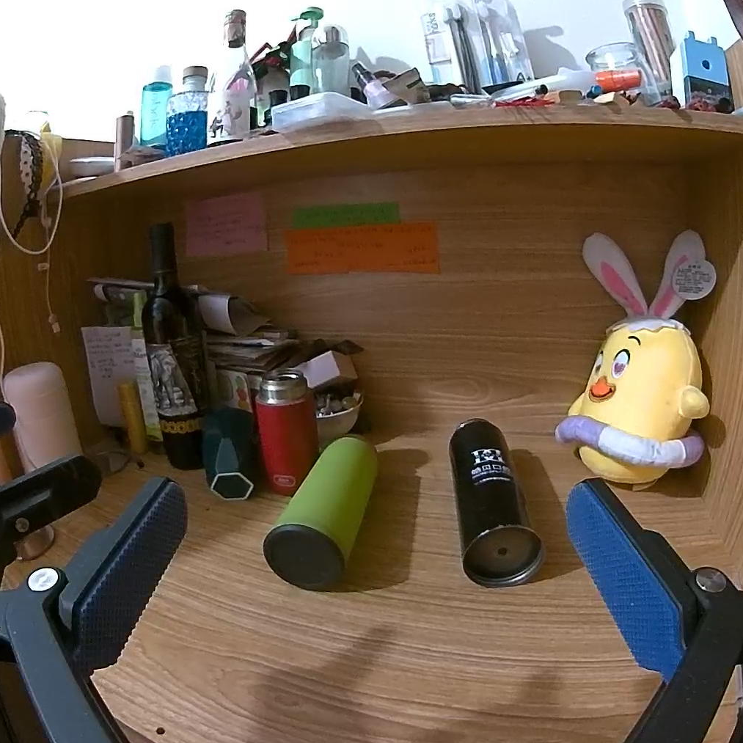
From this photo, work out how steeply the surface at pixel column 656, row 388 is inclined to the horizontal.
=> 61 deg
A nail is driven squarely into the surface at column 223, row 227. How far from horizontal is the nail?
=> 1 deg
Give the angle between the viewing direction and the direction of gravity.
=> 73 deg
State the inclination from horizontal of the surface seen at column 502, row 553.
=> 88 deg
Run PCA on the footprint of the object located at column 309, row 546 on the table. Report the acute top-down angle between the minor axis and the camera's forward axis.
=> 80 deg
